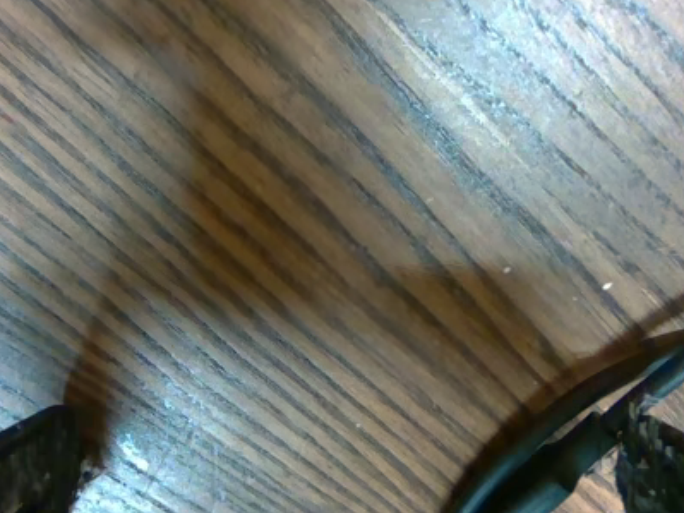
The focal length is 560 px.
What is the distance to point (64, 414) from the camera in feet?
0.30

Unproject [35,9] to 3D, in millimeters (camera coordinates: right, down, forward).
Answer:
(-43, -35, 78)

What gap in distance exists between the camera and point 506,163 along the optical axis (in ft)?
0.30

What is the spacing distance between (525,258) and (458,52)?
1.43 inches

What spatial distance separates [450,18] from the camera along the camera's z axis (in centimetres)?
8.3

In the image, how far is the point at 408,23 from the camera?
0.08 meters

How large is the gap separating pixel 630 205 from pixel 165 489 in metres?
0.10

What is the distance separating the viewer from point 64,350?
0.308ft

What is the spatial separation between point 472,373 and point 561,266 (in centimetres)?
2.5

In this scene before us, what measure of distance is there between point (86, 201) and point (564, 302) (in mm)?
82

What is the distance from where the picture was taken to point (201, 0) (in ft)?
0.26

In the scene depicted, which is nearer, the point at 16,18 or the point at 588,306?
the point at 16,18

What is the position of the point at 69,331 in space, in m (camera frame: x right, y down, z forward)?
(-0.045, 0.012, 0.093)

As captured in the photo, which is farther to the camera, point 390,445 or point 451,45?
point 390,445

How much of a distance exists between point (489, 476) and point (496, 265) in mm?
43

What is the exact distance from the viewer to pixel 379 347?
0.324 ft

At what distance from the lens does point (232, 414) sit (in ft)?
0.33

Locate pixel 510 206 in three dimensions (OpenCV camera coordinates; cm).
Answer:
(2.8, -0.8, 9.3)

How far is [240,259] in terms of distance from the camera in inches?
3.60

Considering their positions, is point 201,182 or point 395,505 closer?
point 201,182

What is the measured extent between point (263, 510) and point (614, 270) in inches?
3.11
